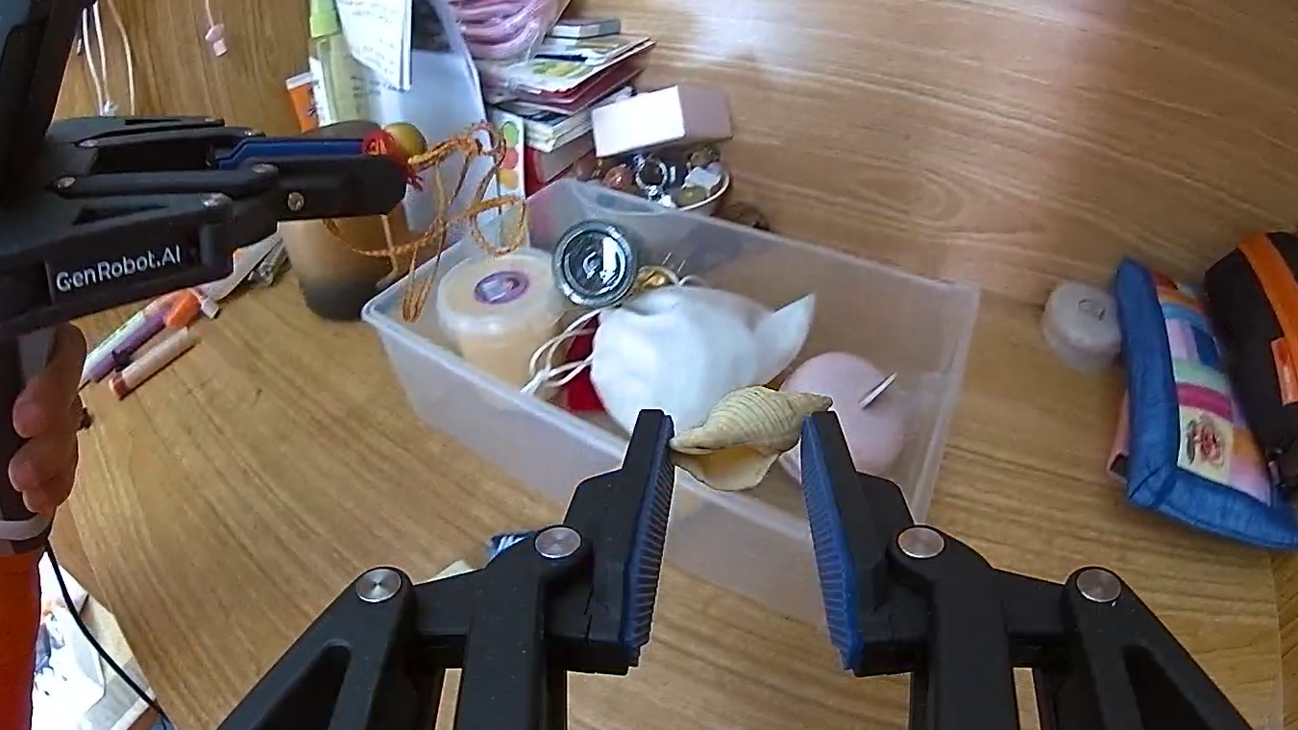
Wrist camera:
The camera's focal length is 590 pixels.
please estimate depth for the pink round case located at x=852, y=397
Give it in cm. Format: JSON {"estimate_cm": 24.9}
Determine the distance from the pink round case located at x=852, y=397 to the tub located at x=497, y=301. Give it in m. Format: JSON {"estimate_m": 0.174}
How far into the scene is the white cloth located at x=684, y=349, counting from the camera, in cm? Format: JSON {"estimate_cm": 24.6}
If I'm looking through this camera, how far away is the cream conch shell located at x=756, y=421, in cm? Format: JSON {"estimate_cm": 12.8}
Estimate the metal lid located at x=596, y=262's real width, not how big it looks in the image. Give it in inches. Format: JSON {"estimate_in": 1.6}
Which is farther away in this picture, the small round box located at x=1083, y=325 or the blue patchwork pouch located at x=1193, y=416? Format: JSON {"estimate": "small round box"}
